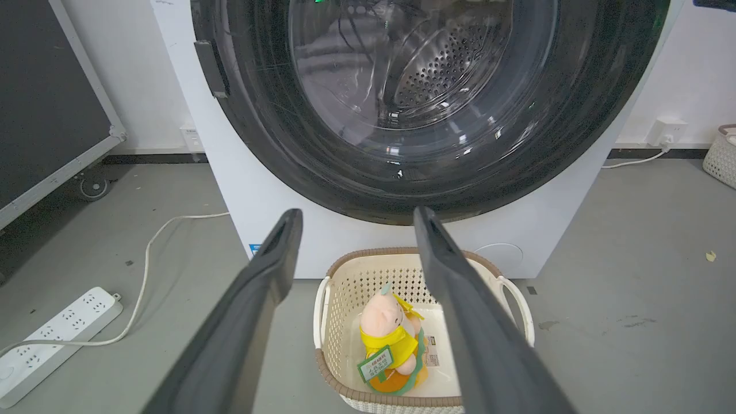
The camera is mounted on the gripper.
Q: Please tell me the depth of the door at (x=402, y=184) as seen from the camera. Answer in a sentence.
A: The camera sees the door at (x=402, y=184) at a depth of 40.2 cm.
Q: Is distance camera to point (x=367, y=296) smaller than 79 cm?
A: Yep.
Q: Depth estimate for point (x=194, y=287), please. Answer in a sentence.
A: The camera is separated from point (x=194, y=287) by 64.8 cm.
Q: Is point (x=645, y=156) or is point (x=479, y=155) the farther one from the camera? Answer in a sentence.
A: Of the two, point (x=645, y=156) and point (x=479, y=155), the farther is point (x=645, y=156).
Q: Can you tell how far point (x=414, y=89) is from the camera? Answer in a sentence.
A: The depth at point (x=414, y=89) is 40.2 cm.
Q: Between point (x=644, y=227) and point (x=291, y=138), which is further from where the shot was taken? Answer in a sentence.
A: From the camera's viewpoint, the farther of point (x=291, y=138) and point (x=644, y=227) is point (x=644, y=227).
